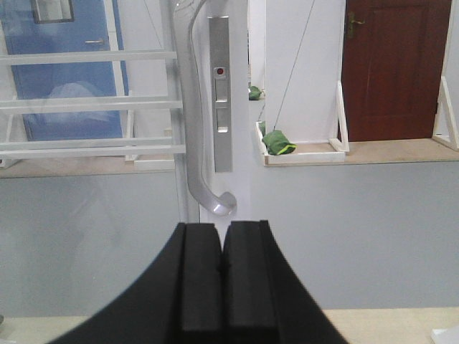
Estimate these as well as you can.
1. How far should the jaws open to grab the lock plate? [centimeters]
2.4
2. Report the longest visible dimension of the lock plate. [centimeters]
21.4
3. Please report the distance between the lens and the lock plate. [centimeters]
48.8
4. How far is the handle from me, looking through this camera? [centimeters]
43.9
